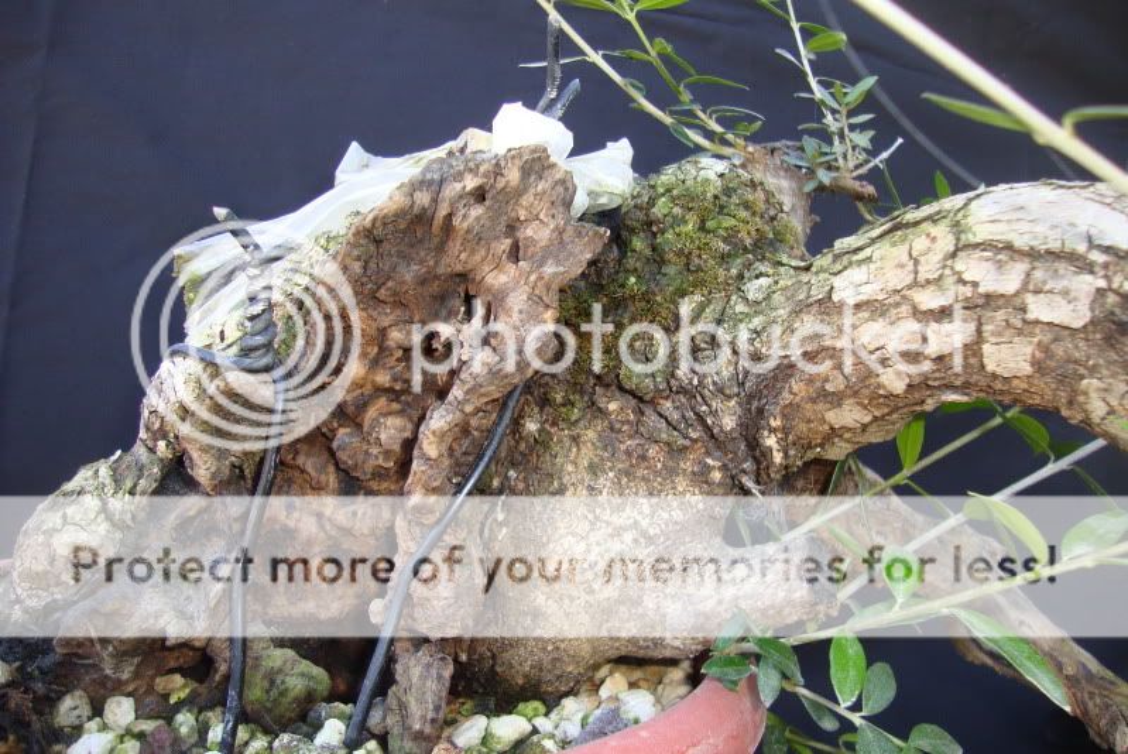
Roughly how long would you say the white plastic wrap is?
12.0 centimetres
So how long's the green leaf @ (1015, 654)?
3.3 centimetres
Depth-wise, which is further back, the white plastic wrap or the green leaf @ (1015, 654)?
the white plastic wrap
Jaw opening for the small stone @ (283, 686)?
2.1 centimetres
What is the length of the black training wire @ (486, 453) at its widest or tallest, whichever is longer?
17.5 centimetres
